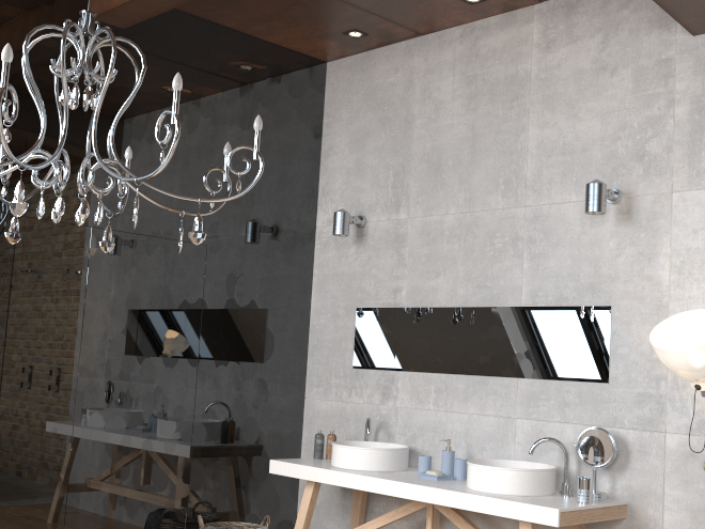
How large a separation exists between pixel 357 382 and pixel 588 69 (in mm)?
2332

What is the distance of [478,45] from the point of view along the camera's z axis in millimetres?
5453

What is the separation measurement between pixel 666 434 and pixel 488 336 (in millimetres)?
1158

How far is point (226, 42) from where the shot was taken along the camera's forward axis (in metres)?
5.90

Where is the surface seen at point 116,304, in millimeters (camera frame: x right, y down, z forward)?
(-1302, 220, 5335)

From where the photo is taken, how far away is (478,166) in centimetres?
534

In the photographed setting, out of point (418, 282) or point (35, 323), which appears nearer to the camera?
point (35, 323)

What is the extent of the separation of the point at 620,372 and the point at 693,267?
621mm

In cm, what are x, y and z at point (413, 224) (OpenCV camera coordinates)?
(37, -24, 566)

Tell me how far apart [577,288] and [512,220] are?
22.7 inches

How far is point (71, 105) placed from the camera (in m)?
3.96

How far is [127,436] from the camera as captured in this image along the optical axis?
211 inches

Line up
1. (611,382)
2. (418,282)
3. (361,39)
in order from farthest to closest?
(361,39), (418,282), (611,382)

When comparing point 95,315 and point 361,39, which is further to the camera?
point 361,39

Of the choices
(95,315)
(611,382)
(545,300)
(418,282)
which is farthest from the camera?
(418,282)

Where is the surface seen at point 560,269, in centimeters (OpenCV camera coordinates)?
(107, 3, 484)

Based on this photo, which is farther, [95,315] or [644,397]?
[95,315]

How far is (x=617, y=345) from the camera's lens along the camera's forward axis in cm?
454

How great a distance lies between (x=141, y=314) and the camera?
5.43 meters

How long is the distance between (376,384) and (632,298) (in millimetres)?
1810

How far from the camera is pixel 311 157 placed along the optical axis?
6.33 metres

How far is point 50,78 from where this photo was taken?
513cm

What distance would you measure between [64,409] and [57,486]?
1.31 feet
